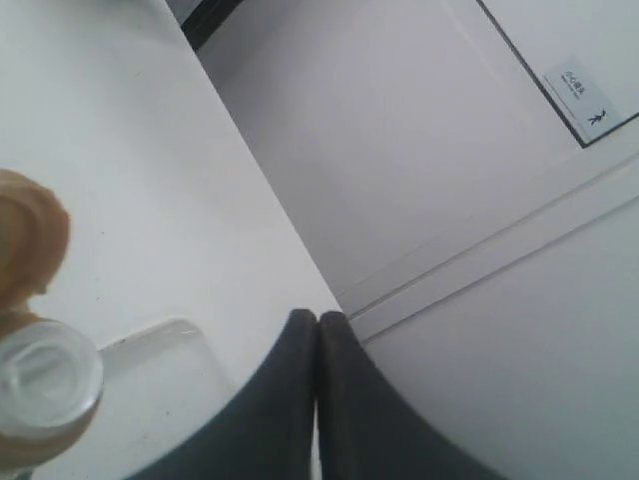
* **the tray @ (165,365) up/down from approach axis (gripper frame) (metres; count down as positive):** 0.202
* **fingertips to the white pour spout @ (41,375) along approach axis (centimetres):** 0.6
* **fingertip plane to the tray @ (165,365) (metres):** 0.263
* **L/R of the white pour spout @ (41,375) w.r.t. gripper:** left
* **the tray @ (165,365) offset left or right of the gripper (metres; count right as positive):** -0.131
